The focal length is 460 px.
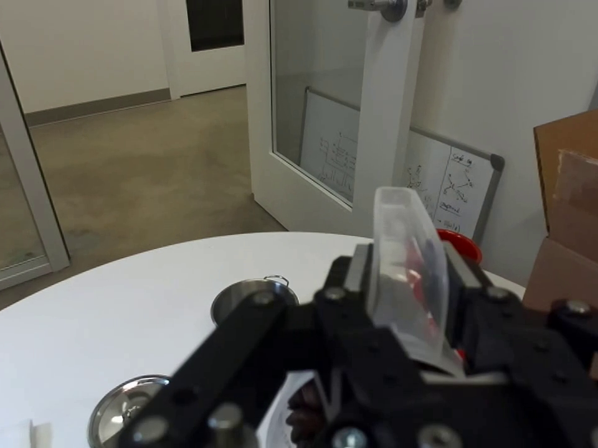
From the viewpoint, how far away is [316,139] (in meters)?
1.535

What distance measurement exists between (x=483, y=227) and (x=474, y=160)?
189 millimetres

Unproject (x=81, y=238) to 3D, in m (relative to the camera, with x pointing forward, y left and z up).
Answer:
(1.740, 0.814, -0.053)

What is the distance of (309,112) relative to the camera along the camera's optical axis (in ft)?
4.980

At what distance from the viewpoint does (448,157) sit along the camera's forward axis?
48.45 inches

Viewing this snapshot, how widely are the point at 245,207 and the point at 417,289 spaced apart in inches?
71.75

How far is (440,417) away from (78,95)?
10.200 feet

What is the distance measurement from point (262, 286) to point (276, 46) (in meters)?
1.198

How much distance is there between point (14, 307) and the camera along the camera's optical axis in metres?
0.576

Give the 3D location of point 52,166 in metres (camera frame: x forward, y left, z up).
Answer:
(2.256, 1.192, 0.280)

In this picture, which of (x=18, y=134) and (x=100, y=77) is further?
(x=100, y=77)

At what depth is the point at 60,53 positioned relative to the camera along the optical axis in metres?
2.619

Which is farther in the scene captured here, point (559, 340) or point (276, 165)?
point (276, 165)

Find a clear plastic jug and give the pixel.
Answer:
[408,268]

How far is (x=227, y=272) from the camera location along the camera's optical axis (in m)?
0.638

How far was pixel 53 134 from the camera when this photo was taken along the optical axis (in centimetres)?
259.3

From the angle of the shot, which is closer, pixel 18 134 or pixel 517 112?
pixel 517 112

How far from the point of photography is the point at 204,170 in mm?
2236
